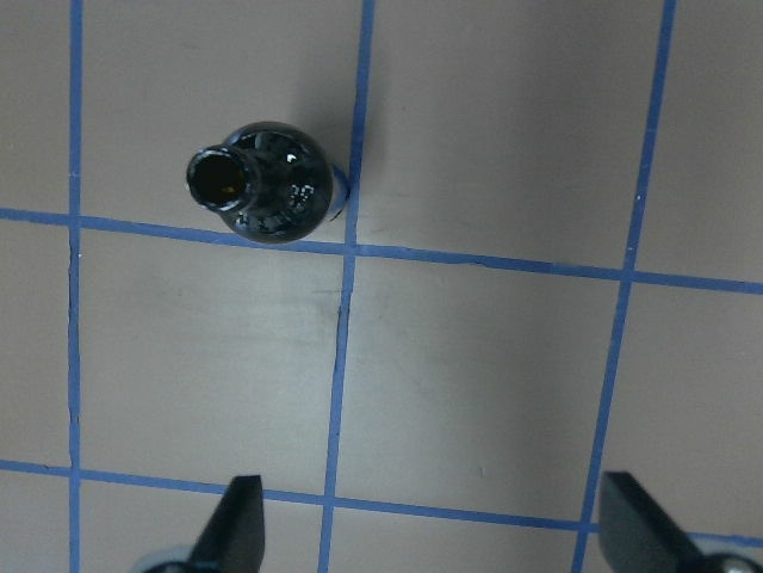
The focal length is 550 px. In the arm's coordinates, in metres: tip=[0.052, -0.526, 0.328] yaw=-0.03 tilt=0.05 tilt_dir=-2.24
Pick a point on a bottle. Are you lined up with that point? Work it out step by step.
Bottle: pixel (271, 184)
Going straight down, the gripper lands at: (411, 298)
Error right in the picture: about -0.076 m
Error up in the picture: about 0.093 m
Picture right, in the arm's axes = (cos(yaw), sin(yaw)) = (cos(-0.03), sin(-0.03)) = (1.000, -0.030)
Picture up, in the arm's axes = (-sin(yaw), cos(yaw)) = (0.030, 1.000)
Move = error right * picture right + error up * picture up = -0.076 * (1.000, -0.030) + 0.093 * (0.030, 1.000) = (-0.073, 0.095) m
Target = tip + move = (0.052, -0.526) + (-0.073, 0.095) = (-0.021, -0.431) m
Distance to move = sqrt((-0.073)^2 + 0.095^2) = 0.120 m
Lined up (within 0.02 m)? 0.120 >= 0.02, so no
